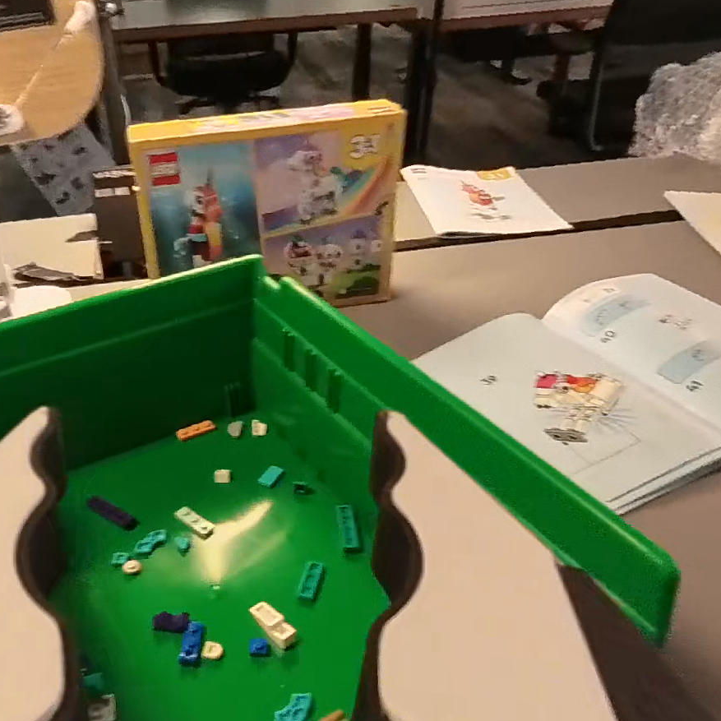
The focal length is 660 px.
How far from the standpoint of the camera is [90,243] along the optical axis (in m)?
0.671

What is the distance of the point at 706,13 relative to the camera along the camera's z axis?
7.468 ft

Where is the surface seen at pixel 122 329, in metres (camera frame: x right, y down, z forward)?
(-0.140, -0.016, 0.372)

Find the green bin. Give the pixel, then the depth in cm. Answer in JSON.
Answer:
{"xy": [121, 358], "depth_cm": 37.6}

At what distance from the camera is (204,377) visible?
0.416 m

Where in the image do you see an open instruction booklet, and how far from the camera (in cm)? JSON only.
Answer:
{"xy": [634, 400], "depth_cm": 46.0}

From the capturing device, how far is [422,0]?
2.550 metres

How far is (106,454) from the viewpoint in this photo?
39.1 centimetres

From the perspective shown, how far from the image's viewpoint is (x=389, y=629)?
0.079m

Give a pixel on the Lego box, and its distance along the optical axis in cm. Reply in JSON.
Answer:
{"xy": [266, 204], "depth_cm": 50.8}

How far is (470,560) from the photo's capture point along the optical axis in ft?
0.307

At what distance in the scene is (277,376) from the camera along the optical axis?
40.9cm
